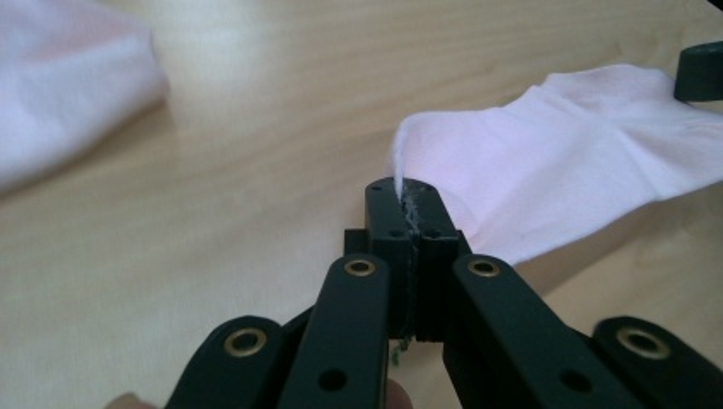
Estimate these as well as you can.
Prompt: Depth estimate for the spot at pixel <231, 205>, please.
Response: 0.135 meters.

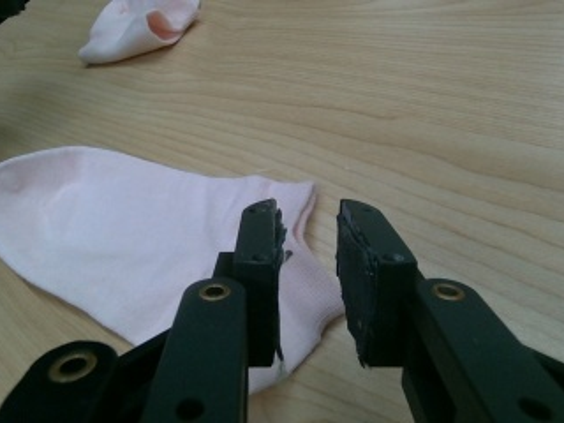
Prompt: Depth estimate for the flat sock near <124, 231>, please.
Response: 0.184 meters.

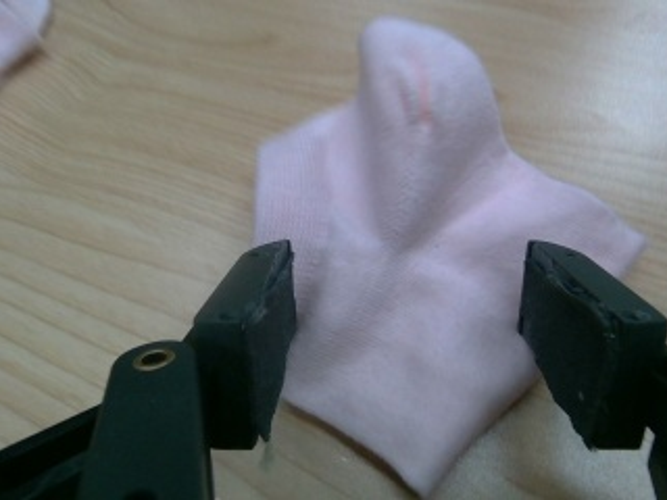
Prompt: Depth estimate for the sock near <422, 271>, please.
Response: 0.099 meters.

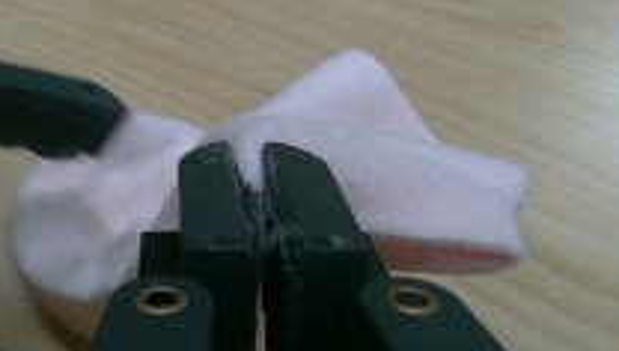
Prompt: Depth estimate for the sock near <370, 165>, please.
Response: 0.130 meters.

